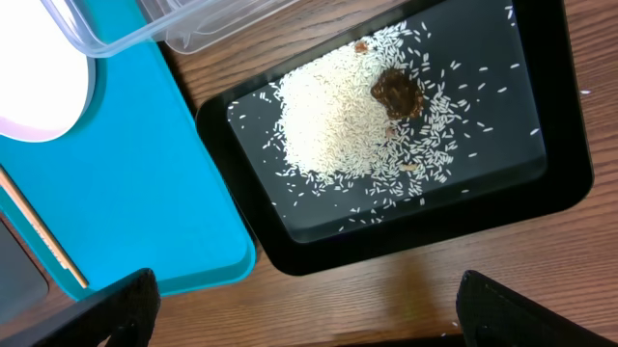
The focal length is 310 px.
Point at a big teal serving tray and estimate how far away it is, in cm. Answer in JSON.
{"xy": [121, 184], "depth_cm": 35.3}
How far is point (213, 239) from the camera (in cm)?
36.0
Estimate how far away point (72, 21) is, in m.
0.18
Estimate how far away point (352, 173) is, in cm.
29.6
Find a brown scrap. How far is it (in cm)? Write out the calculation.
Location: (396, 91)
Endpoints: (385, 106), (415, 83)
Size in pixels = sqrt((415 - 385)**2 + (106 - 83)**2) = 38 px
Real size ~ 2.8 cm
Depth = focal length * real size / size in pixels = 310 * 2.8 / 38 = 22.8 cm
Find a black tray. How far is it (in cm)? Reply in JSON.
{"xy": [531, 179], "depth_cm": 26.9}
